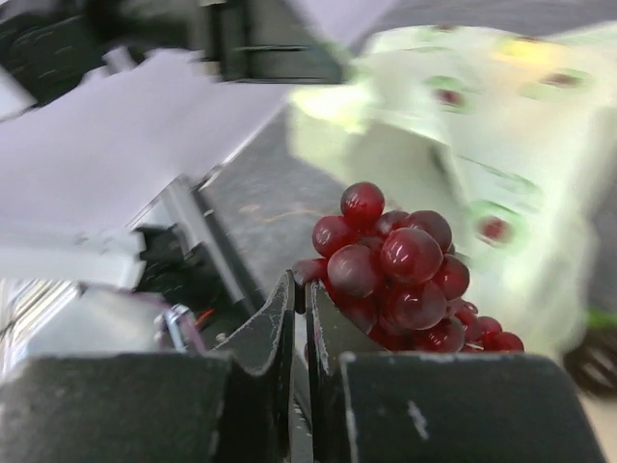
Query: What's the range from the camera to pixel [156, 199]? Report lengths in centimetres.
Result: 79.2 centimetres
Query: What's the range from the camera to pixel [508, 54]? Report lengths in centimetres.
Result: 42.2 centimetres
Query: What's the range from the camera to pixel [324, 338]? Report lengths in centimetres.
Result: 8.6 centimetres
Query: What's the range from the camera to pixel [32, 319]? Report lengths in centimetres.
Result: 79.5 centimetres
Query: What's the range from the camera to pixel [394, 273]? Report lengths in centimetres.
Result: 13.3 centimetres
Query: What's the range from the camera to pixel [29, 165]? Report lengths in centimetres.
Result: 64.3 centimetres
Query: How far from the camera would you say pixel [571, 64] is? Report lengths in centimetres.
Result: 37.4 centimetres
Query: Give an estimate of the distance between pixel [156, 199] and pixel [571, 64]. Report lengths in centimetres.
Result: 72.3 centimetres
